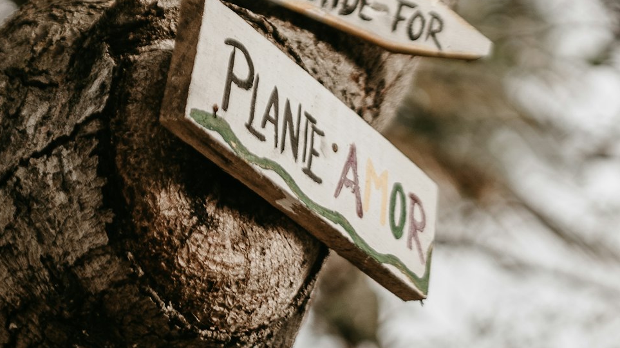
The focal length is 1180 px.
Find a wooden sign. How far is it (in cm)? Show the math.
Position in the image: (298, 147)
Opposite edges: (178, 34), (429, 267)
Span in the image = sqrt((429 - 178)^2 + (267 - 34)^2) = 342 px
Actual span ≈ 29.0 cm
Depth = focal length * actual span / span in the image = 1180 * 29.0 / 342 = 100.1 cm
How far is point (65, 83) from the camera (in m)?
0.987
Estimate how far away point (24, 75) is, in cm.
100.1
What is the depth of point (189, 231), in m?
0.920
